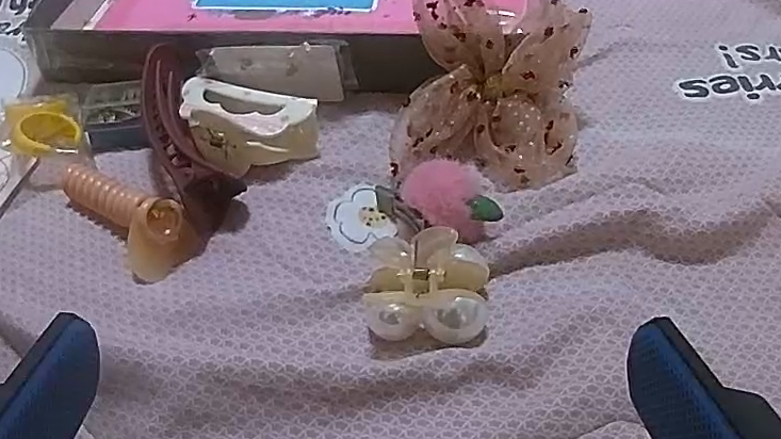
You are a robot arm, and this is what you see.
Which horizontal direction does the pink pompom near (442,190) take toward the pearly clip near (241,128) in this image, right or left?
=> left
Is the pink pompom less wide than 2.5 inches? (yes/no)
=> yes
